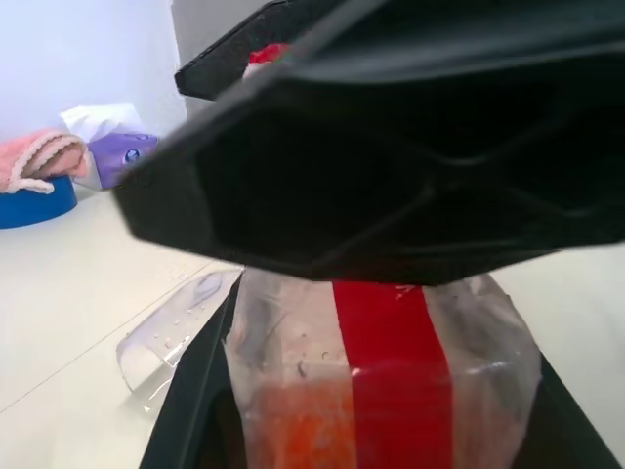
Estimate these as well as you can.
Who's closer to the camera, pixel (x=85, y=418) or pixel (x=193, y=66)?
Pixel (x=193, y=66)
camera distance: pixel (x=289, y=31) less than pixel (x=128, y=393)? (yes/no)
Yes
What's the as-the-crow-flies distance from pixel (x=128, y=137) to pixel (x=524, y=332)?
66.0 centimeters
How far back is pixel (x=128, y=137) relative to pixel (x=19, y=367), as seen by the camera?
35.6 centimeters
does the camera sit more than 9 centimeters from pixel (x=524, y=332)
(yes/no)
No
